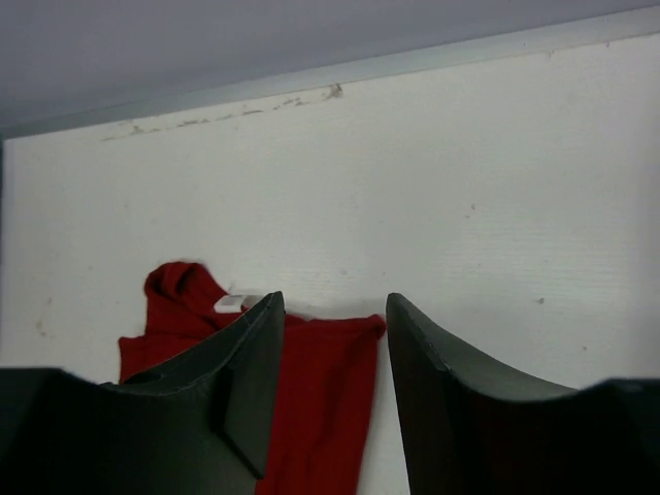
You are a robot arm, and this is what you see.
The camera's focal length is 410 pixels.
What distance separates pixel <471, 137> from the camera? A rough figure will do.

approximately 30 centimetres

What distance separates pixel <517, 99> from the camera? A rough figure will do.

approximately 30 centimetres

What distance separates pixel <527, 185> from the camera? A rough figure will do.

approximately 29 centimetres

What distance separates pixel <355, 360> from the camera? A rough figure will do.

approximately 31 centimetres

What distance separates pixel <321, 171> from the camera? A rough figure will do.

approximately 34 centimetres

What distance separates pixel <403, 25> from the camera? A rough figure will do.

approximately 30 centimetres

